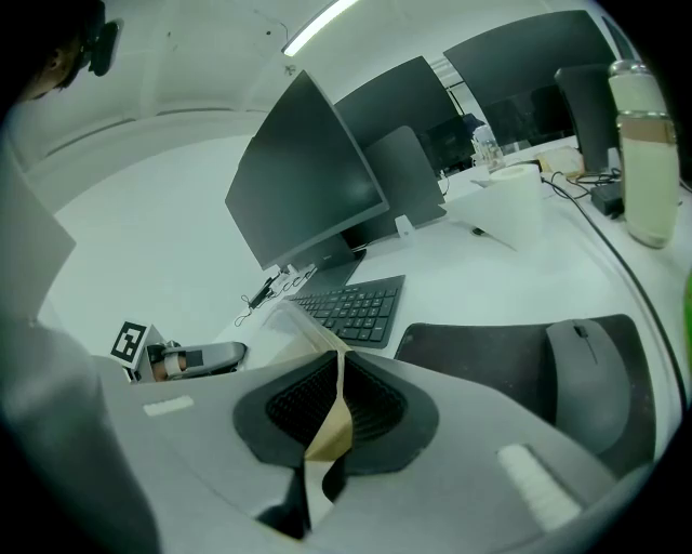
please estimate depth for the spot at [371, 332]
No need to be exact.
Looks like 0.21 m.

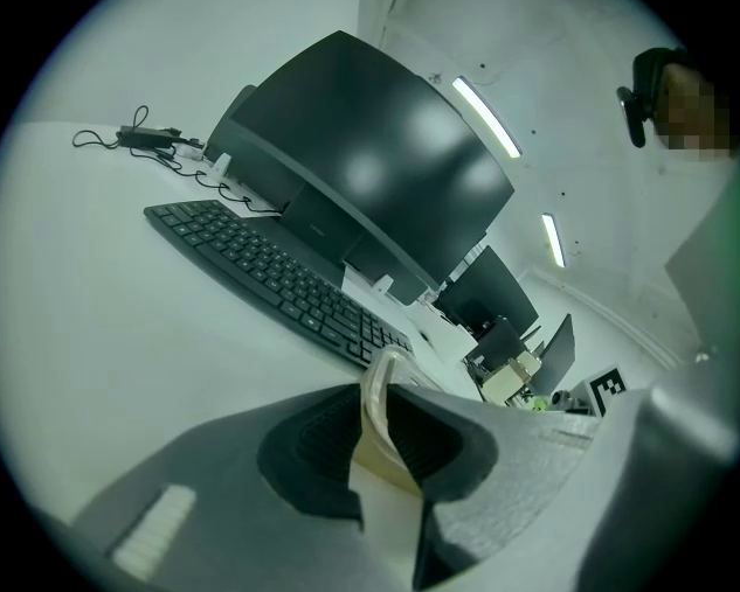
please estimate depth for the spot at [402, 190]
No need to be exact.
Looks like 0.28 m.

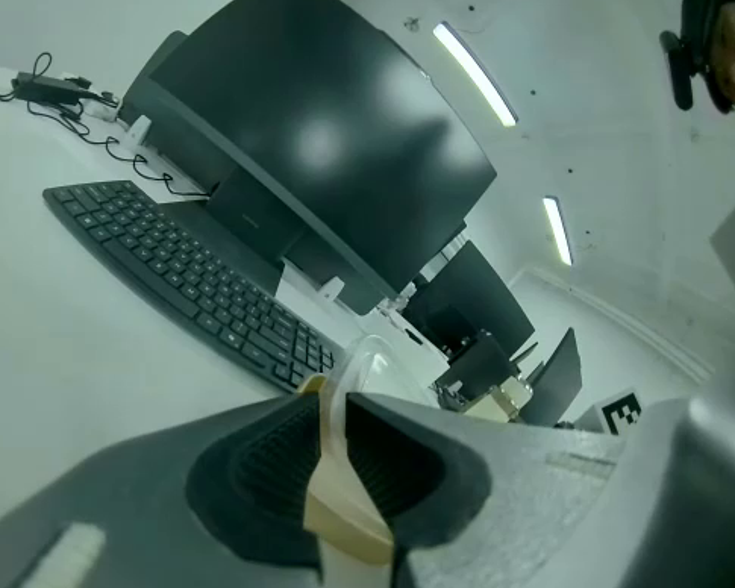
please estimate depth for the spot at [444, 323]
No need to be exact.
Looks like 0.92 m.

